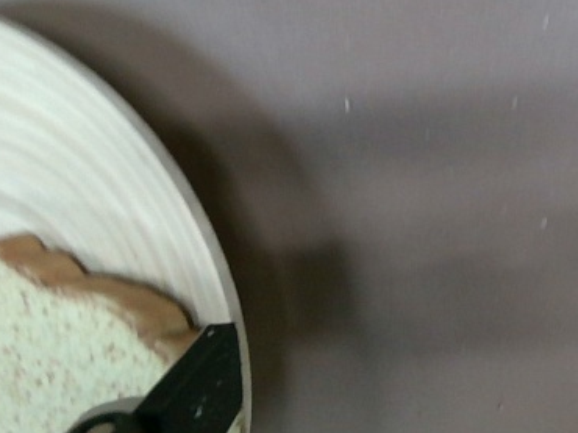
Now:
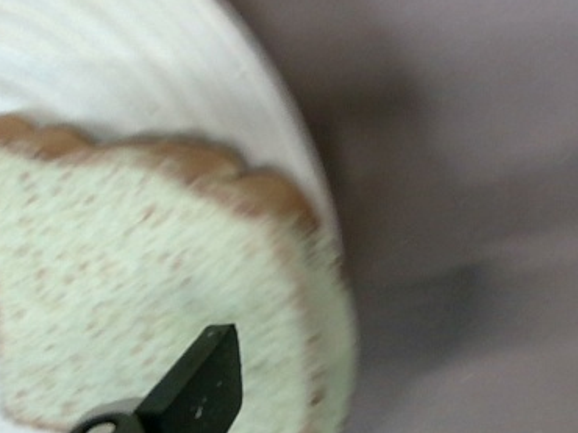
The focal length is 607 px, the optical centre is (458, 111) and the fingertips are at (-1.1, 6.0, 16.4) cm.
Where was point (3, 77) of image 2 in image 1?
[29, 205]
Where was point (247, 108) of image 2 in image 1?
[199, 278]
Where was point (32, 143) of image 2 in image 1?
[33, 270]
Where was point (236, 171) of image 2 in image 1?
[181, 327]
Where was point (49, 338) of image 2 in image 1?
[11, 426]
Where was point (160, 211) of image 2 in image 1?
[117, 351]
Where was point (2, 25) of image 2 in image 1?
[36, 169]
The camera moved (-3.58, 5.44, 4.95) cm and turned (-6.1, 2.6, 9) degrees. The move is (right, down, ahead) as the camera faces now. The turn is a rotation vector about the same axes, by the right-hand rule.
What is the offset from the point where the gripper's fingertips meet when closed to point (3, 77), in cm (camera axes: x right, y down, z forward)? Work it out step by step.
In image 1: (29, 205)
Lens distortion: small
Corrected for the turn = (29, 205) rotated by (6.1, -2.6, -9) degrees = (10, 211)
Parallax in y = 211 - 77 = 134 px
Pixels from centre = 211 - 111 = 100 px
Depth = (focal length * move down - pixels from centre * move ahead) / parallax = (607 * 5.44 - 100 * 4.95) / 134 = (3302.08 - 495) / 134 = 2807.08 / 134 = 20.9 cm
Right of the camera: about -15.9 cm
Down from the camera: about -1.2 cm
From the fingertips = (right, down, depth) - fingertips = (-15.9, -1.2, 20.9) - (-1.1, 6.0, 16.4) = (-14.8, -7.2, 4.5) cm
Is that point where the fingertips would close? no
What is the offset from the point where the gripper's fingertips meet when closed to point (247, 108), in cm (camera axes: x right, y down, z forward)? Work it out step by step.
In image 1: (199, 278)
Lens distortion: small
Corrected for the turn = (199, 278) rotated by (6.1, -2.6, -9) degrees = (198, 253)
Parallax in y = 253 - 108 = 145 px
Pixels from centre = 253 - 111 = 142 px
Depth = (focal length * move down - pixels from centre * move ahead) / parallax = (607 * 5.44 - 142 * 4.95) / 145 = (3302.08 - 702.9) / 145 = 2599.18 / 145 = 17.9 cm
Right of the camera = (x - centre x) * depth / focal length = (247 - 458) * 17.9 / 607 = -6.2 cm
Down from the camera = (y - centre y) * depth / focal length = (108 - 111) * 17.9 / 607 = -0.1 cm
From the fingertips = (right, down, depth) - fingertips = (-6.2, -0.1, 17.9) - (-1.1, 6.0, 16.4) = (-5.1, -6.1, 1.5) cm
Is that point where the fingertips would close? no
